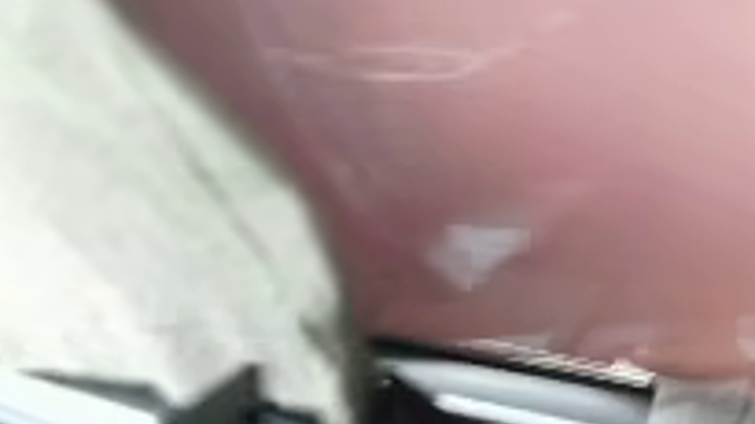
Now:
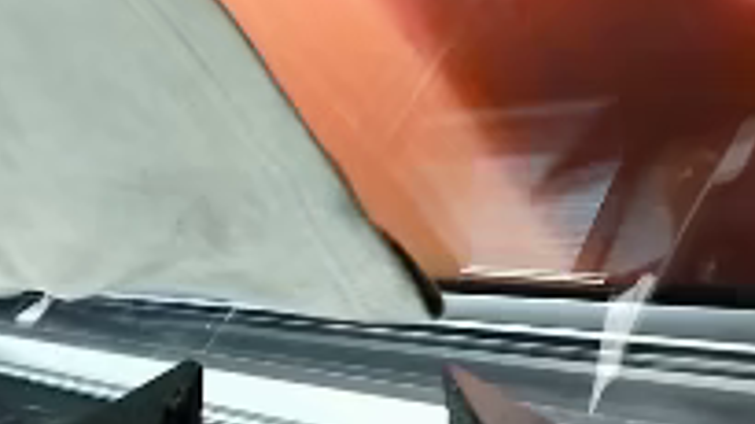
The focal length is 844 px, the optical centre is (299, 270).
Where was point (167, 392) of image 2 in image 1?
on the gripper
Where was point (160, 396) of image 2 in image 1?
on the gripper
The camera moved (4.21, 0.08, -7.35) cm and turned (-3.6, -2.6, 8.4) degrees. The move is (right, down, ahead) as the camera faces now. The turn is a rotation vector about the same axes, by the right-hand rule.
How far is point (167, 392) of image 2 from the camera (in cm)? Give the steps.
Match in image 1: it moves with the camera, so can't triangulate
Depth ≈ 17.3 cm
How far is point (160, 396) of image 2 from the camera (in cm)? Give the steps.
Match in image 1: it moves with the camera, so can't triangulate
Depth ≈ 17.0 cm
